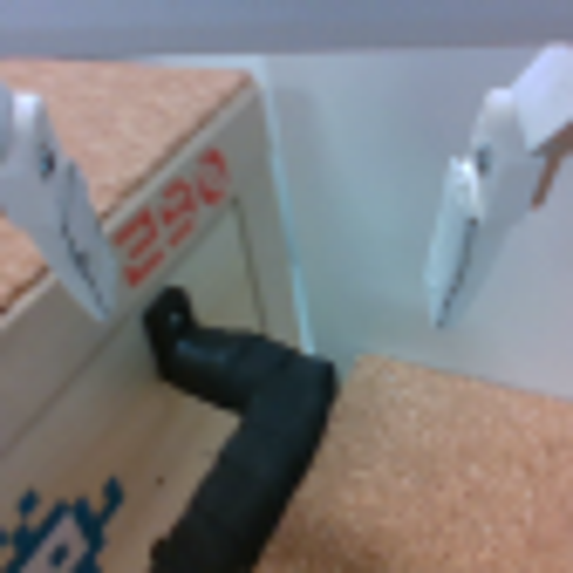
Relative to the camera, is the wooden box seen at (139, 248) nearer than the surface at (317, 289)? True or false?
True.

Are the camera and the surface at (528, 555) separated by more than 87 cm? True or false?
False.

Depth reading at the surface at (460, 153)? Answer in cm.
About 39.5 cm.

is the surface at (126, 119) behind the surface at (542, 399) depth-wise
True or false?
False.

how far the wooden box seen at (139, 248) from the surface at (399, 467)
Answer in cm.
About 21.9 cm.

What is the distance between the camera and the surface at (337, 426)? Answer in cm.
About 44.4 cm.

